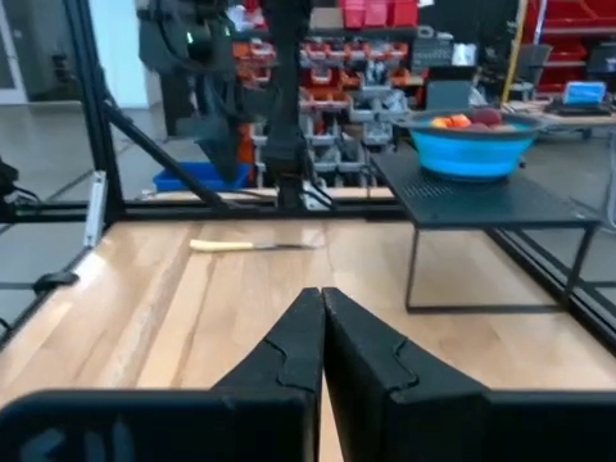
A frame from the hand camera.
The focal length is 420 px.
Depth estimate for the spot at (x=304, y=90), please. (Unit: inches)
The depth is 93.0 inches.
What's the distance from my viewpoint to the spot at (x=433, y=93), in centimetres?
231.0 centimetres, roughly.
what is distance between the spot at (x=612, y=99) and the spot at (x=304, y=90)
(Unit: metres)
Estimated: 1.862 metres.
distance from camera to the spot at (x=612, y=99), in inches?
I'd estimate 102.5 inches.
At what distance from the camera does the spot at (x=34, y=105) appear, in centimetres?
The camera is 508.2 centimetres from the spot at (x=34, y=105).
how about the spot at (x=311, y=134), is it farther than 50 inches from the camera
Yes.
